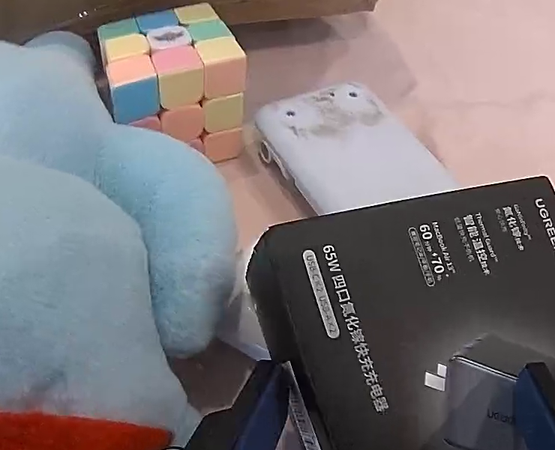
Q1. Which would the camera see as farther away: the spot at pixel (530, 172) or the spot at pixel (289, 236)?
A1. The spot at pixel (530, 172) is the more distant one.

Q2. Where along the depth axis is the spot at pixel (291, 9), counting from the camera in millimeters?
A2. About 271 millimeters from the camera.

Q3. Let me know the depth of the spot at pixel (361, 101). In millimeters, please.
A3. Its depth is about 225 millimeters.

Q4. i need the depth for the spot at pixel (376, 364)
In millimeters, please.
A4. It's roughly 108 millimeters from the lens.

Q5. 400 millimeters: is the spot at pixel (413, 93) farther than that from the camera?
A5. No

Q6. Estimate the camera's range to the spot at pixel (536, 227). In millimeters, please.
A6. It's 129 millimeters away.

